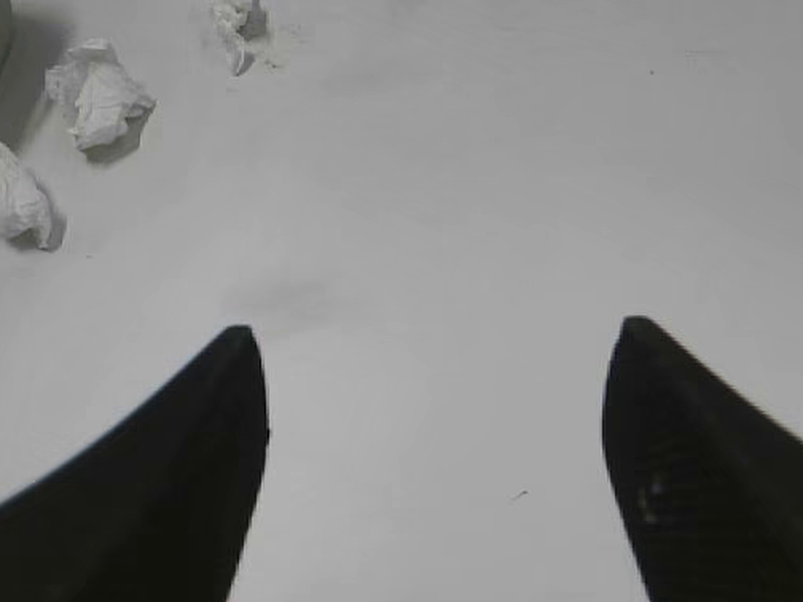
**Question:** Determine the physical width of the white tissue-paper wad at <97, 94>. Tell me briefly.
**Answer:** 4.0 cm wide.

